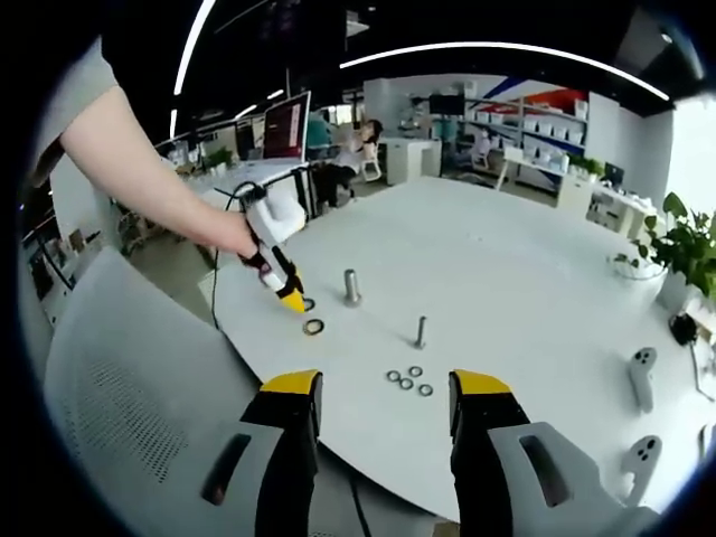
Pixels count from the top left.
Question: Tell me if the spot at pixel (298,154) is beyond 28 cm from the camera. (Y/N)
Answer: Y.

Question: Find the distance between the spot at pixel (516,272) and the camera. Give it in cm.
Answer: Around 46.6 cm.

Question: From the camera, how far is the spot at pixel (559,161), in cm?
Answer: Around 216.4 cm.

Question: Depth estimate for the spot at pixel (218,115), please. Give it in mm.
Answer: Around 3804 mm.

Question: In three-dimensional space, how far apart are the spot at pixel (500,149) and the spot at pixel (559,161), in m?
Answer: Around 2.546 m.

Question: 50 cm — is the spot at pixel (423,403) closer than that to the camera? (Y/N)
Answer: Y.

